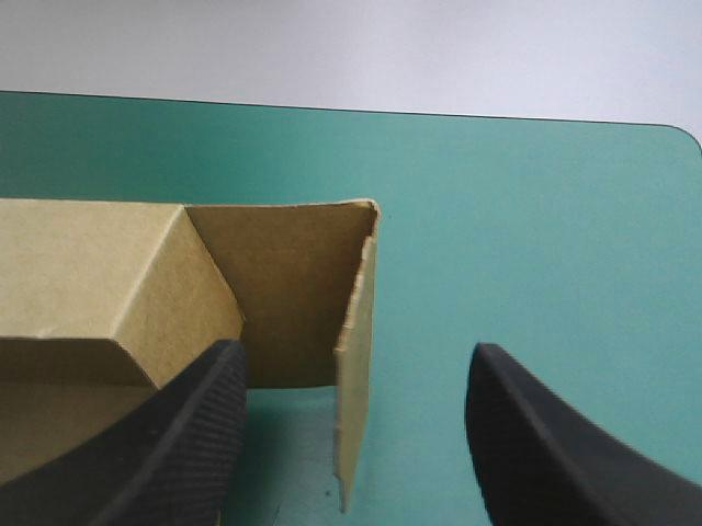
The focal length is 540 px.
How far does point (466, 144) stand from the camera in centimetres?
56.9

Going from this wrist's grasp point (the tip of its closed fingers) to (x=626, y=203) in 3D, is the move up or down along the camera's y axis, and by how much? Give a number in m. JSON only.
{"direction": "up", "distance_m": 0.065}

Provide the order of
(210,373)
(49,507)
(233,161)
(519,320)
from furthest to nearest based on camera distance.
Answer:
(233,161), (519,320), (210,373), (49,507)

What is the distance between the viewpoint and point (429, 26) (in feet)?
2.212

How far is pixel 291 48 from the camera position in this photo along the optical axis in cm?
66.4

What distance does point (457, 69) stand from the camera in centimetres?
63.1

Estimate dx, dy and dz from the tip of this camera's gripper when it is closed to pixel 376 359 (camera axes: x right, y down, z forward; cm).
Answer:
(2.1, 6.9, 32.4)

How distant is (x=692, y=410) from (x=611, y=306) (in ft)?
0.316

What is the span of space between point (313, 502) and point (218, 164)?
339mm

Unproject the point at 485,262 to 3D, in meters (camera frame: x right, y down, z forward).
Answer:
(0.123, 0.023, 0.494)

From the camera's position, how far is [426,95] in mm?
611

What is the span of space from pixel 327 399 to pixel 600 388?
0.215m

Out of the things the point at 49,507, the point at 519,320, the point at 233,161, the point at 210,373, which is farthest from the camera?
the point at 233,161

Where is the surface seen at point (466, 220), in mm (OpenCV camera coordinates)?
(112, -16, 518)

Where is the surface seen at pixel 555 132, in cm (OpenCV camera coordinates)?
(21.6, -11.1, 57.4)

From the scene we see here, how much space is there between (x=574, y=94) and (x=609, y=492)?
1.990 ft

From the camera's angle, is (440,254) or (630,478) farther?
(440,254)

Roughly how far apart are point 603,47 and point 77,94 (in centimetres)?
61.6

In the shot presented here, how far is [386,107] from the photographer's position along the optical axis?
604mm

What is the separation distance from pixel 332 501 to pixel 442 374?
127 mm

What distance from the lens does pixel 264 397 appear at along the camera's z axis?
0.436 metres

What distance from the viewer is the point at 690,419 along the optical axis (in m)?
0.415

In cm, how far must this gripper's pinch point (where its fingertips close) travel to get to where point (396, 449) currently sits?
31.8

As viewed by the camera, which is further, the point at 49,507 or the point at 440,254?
the point at 440,254

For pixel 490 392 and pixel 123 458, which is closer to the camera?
pixel 123 458

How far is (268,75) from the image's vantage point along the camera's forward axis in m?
0.641

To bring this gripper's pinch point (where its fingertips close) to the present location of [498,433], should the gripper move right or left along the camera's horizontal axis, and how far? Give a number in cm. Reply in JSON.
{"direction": "right", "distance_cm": 2.6}
